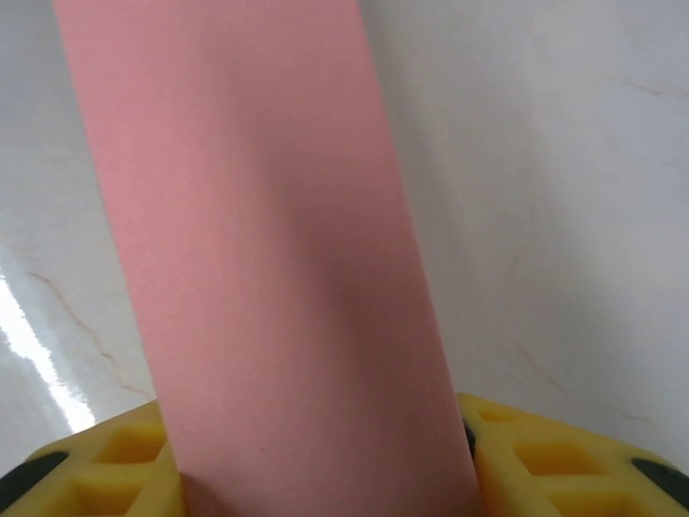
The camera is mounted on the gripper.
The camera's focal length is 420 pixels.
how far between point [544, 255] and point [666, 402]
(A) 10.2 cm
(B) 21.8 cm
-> A
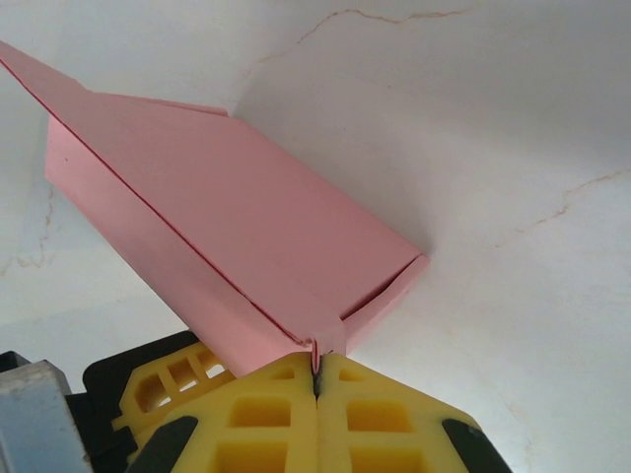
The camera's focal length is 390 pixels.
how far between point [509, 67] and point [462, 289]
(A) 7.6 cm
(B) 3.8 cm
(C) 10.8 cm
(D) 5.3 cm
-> C
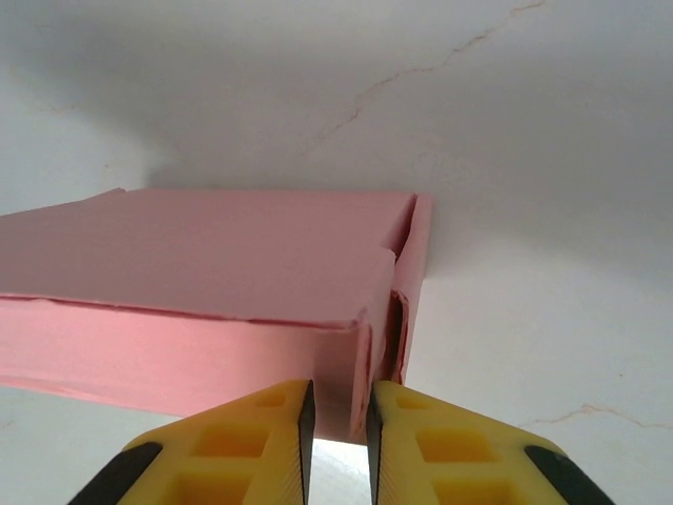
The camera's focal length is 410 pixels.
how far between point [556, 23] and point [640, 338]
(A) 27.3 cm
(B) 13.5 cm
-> B
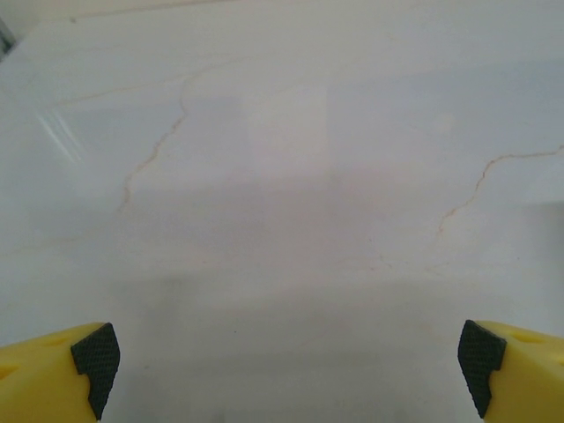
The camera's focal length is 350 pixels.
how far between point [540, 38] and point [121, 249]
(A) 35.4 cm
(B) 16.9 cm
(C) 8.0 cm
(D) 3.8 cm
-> A
